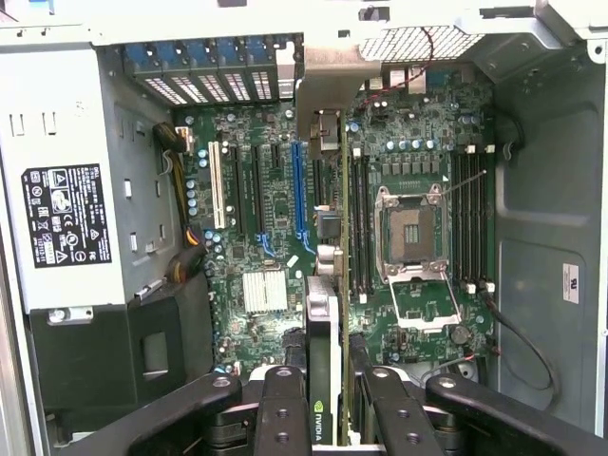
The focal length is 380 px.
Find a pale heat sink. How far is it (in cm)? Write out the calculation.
Pixel: (264, 290)
Edges: (244, 293), (286, 288)
Apparent size = sqrt((286 - 244)^2 + (293 - 288)^2) = 42 px
Real size: about 4.4 cm
Distance = focal length * real size / apparent size = 380 * 4.4 / 42 = 39.8 cm
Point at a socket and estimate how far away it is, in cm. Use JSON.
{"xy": [410, 233], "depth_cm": 39.3}
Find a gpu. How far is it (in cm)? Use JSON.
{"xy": [323, 324], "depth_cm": 12.9}
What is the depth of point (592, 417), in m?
0.277
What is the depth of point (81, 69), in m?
0.230
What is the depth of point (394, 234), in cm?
39.2
